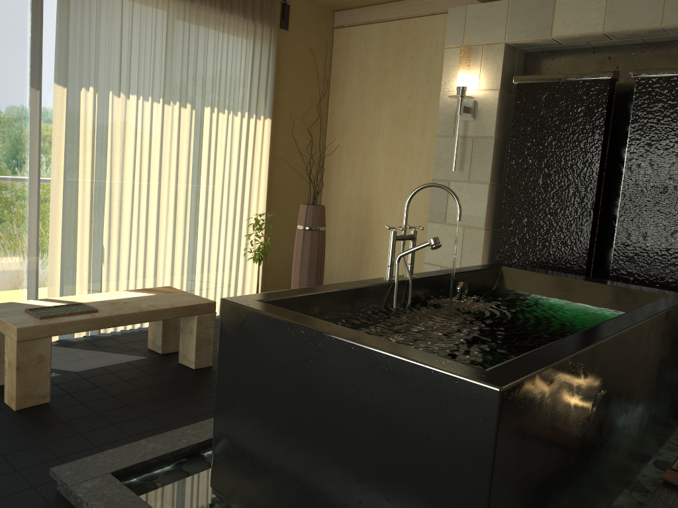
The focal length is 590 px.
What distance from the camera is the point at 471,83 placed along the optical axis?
4023 millimetres

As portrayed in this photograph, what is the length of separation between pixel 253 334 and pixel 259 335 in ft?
0.08

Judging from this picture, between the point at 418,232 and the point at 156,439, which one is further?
the point at 418,232

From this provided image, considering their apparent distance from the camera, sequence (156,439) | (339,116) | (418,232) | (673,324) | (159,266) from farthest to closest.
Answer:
(339,116) > (418,232) > (159,266) > (673,324) > (156,439)

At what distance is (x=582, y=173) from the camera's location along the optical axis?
3563 mm

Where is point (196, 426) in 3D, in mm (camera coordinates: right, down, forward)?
(-619, 787, 2548)

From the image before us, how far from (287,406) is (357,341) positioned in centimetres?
38

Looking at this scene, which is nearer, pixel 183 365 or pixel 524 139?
pixel 183 365

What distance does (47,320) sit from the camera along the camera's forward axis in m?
2.85

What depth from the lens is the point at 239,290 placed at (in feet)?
15.8

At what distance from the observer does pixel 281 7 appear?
15.7 ft

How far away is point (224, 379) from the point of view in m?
2.06

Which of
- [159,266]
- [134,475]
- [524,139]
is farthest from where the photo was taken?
[159,266]

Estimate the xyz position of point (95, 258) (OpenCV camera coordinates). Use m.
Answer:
(-1.60, 0.09, 3.87)

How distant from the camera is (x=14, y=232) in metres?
3.68

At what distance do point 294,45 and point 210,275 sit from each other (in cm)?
206

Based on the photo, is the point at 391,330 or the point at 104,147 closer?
the point at 391,330

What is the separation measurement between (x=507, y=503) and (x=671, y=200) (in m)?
2.44

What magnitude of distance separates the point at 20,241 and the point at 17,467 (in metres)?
1.86

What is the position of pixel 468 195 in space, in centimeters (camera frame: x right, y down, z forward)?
(90, -34, 407)

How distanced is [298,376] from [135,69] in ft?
9.49

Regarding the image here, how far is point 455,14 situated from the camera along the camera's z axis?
4078mm

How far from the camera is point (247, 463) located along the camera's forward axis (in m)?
1.99
